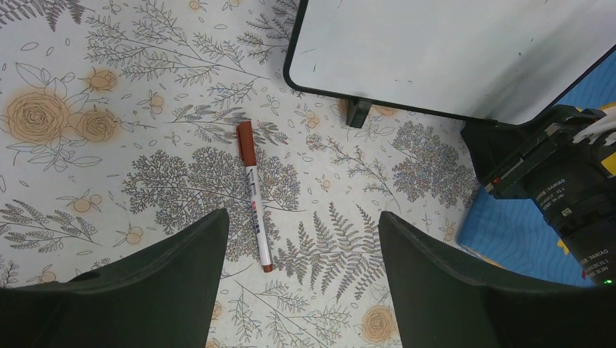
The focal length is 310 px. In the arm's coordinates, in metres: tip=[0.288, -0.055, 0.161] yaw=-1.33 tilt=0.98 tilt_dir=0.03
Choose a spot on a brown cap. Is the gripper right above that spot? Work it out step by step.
Brown cap: pixel (245, 128)
Going straight down, the gripper lands at: (259, 209)
Gap right in the image: about -0.015 m
Gap up in the image: about 0.074 m
Image right, in the arm's axes = (cos(yaw), sin(yaw)) = (cos(-1.33), sin(-1.33)) = (0.238, -0.971)
Image up, in the arm's axes = (-sin(yaw), cos(yaw)) = (0.971, 0.238)
Move = gap right * image right + gap up * image up = -0.015 * (0.238, -0.971) + 0.074 * (0.971, 0.238) = (0.068, 0.032) m
New position = tip + move = (0.288, -0.055) + (0.068, 0.032) = (0.356, -0.023) m
Distance to move = sqrt(0.068^2 + 0.032^2) = 0.075 m
Lined up (within 0.02 m)? 0.075 >= 0.02, so no
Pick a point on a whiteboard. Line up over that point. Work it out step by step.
Whiteboard: pixel (469, 58)
Going straight down, the gripper lands at: (259, 209)
Gap right in the image: about 0.175 m
Gap up in the image: about 0.137 m
Image right, in the arm's axes = (cos(yaw), sin(yaw)) = (cos(-1.33), sin(-1.33)) = (0.238, -0.971)
Image up, in the arm's axes = (-sin(yaw), cos(yaw)) = (0.971, 0.238)
Move = gap right * image right + gap up * image up = 0.175 * (0.238, -0.971) + 0.137 * (0.971, 0.238) = (0.175, -0.137) m
New position = tip + move = (0.288, -0.055) + (0.175, -0.137) = (0.463, -0.192) m
Distance to move = sqrt(0.175^2 + (-0.137)^2) = 0.222 m
Already lined up (within 0.02 m)? 0.222 >= 0.02, so no
